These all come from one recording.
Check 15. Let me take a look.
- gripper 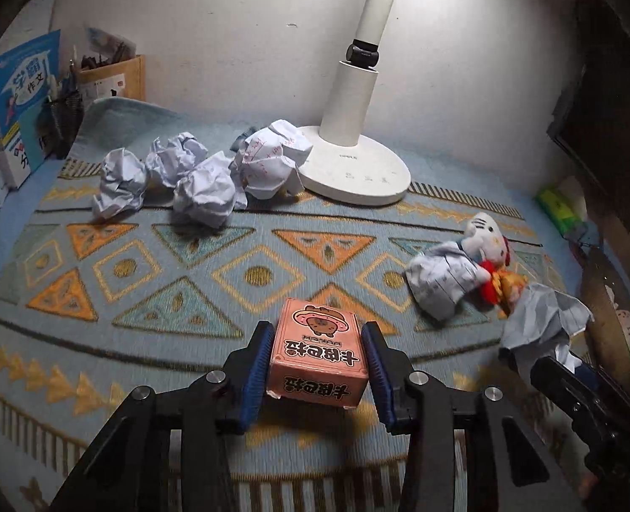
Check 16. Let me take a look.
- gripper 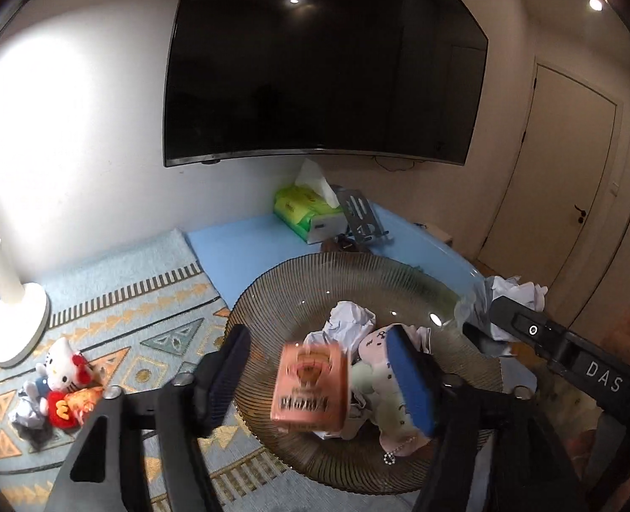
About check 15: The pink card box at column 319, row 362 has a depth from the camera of 0.095 meters.
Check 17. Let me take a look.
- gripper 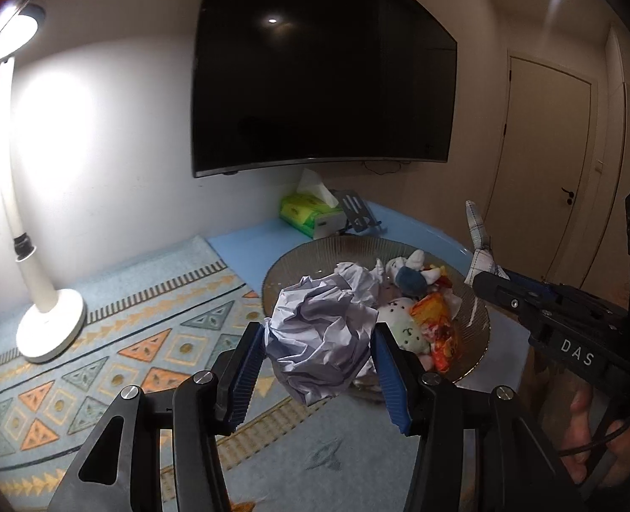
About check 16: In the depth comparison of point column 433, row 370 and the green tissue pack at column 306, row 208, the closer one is point column 433, row 370.
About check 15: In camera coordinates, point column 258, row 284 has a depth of 0.163 meters.
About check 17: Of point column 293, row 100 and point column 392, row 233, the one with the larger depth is point column 392, row 233.
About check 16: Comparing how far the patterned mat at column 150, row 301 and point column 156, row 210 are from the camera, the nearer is the patterned mat at column 150, row 301.
